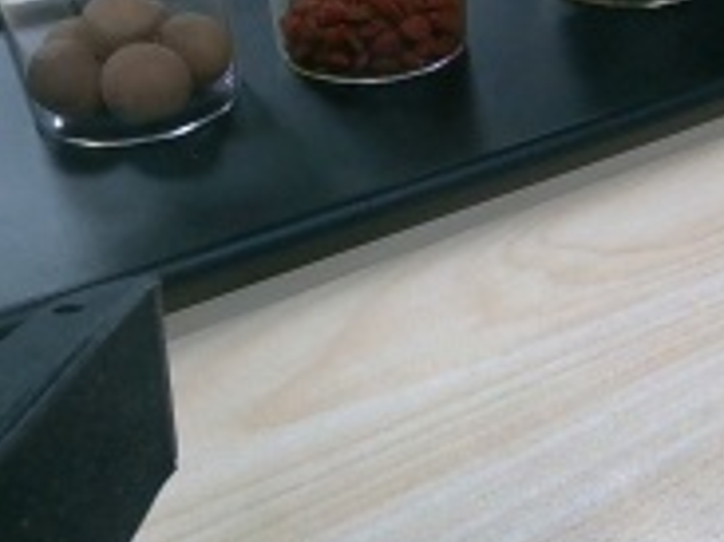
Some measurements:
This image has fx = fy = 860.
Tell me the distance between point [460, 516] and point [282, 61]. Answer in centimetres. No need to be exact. Close to 19 cm.
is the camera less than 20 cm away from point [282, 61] Nope.
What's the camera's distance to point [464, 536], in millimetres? I'd say 150 mm.
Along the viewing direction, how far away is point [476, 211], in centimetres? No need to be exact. Somewhere near 23 cm.
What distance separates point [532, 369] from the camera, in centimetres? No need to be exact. 18 cm.
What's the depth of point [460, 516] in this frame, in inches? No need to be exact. It's 6 in away.
